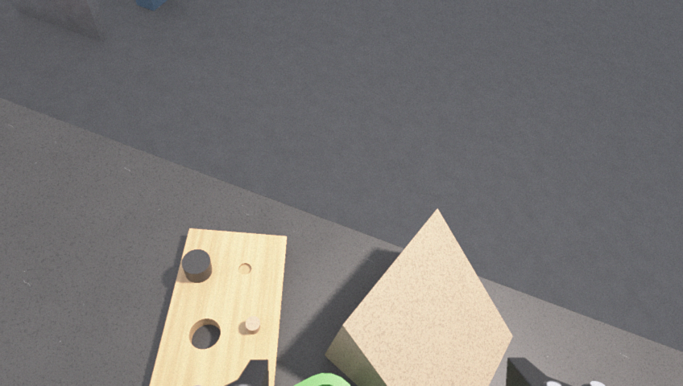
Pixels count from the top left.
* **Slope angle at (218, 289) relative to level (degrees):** 0
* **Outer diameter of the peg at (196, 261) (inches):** 1.0
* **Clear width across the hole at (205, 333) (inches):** 1.1
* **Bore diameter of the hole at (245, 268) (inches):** 0.5
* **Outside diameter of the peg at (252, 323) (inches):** 0.5
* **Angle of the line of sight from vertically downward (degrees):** 37
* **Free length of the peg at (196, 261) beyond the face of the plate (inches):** 0.9
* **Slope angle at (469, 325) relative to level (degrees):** 34
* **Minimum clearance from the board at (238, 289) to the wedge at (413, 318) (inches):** 1.9
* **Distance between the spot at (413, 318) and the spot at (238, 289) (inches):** 6.8
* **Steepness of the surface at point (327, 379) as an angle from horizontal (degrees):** 0
